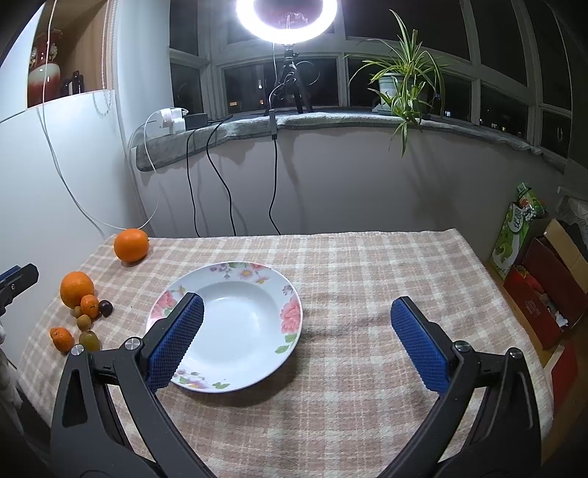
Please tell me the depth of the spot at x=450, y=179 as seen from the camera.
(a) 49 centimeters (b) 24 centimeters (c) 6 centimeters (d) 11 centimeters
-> (a) 49 centimeters
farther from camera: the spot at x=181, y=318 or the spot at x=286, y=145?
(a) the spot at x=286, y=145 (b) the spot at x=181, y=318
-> (a) the spot at x=286, y=145
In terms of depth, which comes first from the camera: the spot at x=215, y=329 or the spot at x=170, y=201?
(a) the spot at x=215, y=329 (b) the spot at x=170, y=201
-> (a) the spot at x=215, y=329
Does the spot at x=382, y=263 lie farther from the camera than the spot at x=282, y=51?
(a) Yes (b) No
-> (b) No
